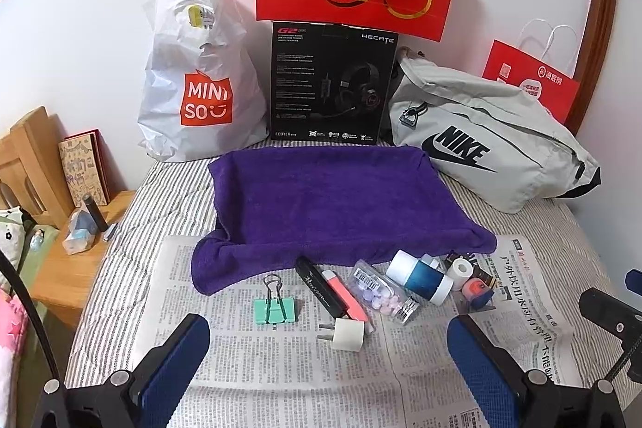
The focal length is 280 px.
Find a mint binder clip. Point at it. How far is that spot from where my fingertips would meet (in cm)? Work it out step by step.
Where the fingertips would meet: at (329, 309), depth ≈ 13.1 cm
Mint binder clip: at (275, 308), depth ≈ 28.3 cm
Ahead = object depth - fingertip depth = 28.3 - 13.1 = 15.2 cm
Right of the fingertips ≈ -5.6 cm
Down from the fingertips ≈ 4.0 cm
Total distance = sqrt(ahead^2 + right^2 + down^2) = sqrt(15.2^2 + (-5.6)^2 + 4.0^2) = 16.7 cm
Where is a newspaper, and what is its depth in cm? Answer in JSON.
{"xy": [288, 400], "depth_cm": 22.0}
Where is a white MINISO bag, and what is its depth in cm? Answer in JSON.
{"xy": [195, 76], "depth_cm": 34.7}
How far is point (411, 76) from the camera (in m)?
0.42
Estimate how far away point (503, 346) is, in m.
0.27
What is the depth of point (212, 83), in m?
0.35
